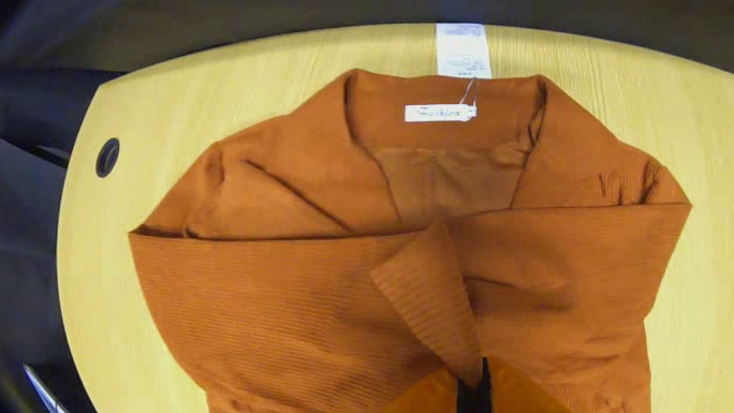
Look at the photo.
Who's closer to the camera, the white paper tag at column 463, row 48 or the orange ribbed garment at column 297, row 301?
The orange ribbed garment.

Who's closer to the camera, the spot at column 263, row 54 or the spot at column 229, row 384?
The spot at column 229, row 384.

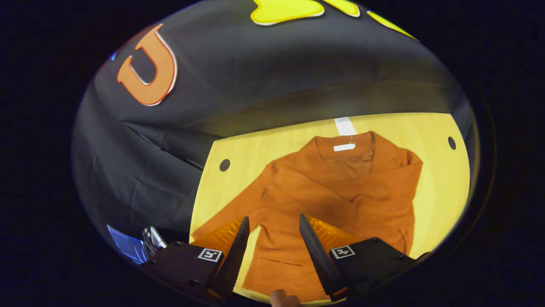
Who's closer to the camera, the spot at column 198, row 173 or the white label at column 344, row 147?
The white label at column 344, row 147.

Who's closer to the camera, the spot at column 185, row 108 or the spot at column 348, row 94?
The spot at column 348, row 94.

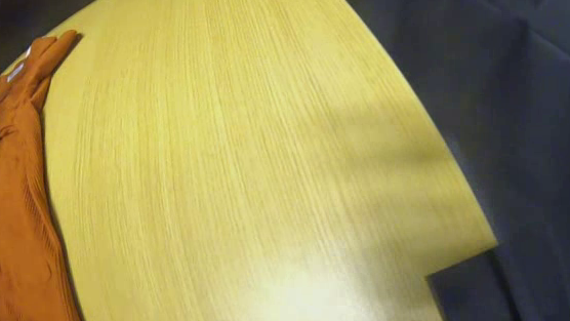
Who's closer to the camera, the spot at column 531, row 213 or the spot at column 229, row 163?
The spot at column 229, row 163.

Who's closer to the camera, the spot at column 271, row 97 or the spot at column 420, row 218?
The spot at column 420, row 218.

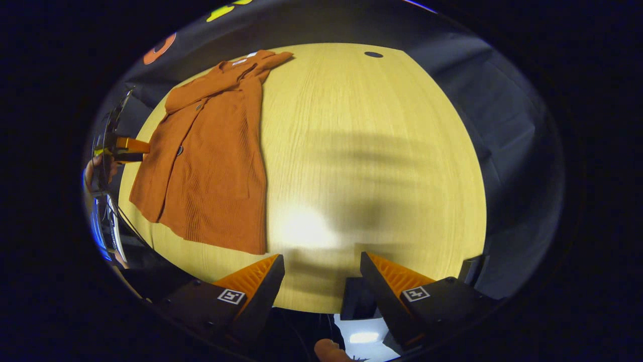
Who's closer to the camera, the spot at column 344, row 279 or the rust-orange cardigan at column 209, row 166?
The spot at column 344, row 279.

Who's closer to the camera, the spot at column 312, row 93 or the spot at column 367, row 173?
The spot at column 367, row 173.

